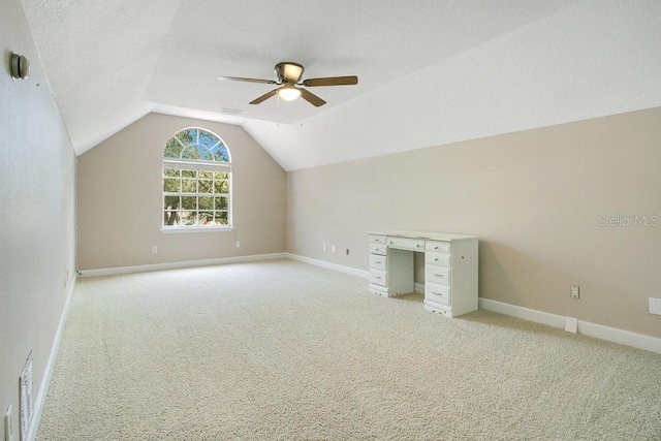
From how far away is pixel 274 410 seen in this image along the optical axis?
76.2 inches

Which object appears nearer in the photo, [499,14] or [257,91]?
[499,14]

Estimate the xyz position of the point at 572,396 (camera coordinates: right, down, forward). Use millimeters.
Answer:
(1448, 1050, 2066)

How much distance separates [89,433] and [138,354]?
99 centimetres

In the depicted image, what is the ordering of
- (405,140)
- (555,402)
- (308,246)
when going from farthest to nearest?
1. (308,246)
2. (405,140)
3. (555,402)

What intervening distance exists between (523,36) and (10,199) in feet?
11.2

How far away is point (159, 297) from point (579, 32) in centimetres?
499

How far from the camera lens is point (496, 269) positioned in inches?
149

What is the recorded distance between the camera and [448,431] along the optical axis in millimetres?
1751

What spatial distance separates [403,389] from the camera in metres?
2.15

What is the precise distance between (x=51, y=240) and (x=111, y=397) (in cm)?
136

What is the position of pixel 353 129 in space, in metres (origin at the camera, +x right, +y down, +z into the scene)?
(0.34, -1.34, 5.08)

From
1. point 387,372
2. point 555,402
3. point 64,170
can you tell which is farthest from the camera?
point 64,170

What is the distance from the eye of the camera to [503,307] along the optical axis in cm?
372

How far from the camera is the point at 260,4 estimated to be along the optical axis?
234 centimetres

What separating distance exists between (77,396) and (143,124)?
17.0ft

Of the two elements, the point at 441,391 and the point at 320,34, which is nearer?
the point at 441,391

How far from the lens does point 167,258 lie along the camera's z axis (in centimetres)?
639

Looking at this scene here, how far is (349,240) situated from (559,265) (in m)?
3.26

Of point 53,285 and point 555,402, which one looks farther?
point 53,285

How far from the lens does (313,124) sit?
5.53 metres

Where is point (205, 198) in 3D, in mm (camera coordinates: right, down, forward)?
(-2502, -433, 6891)

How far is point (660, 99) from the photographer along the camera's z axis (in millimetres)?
2600
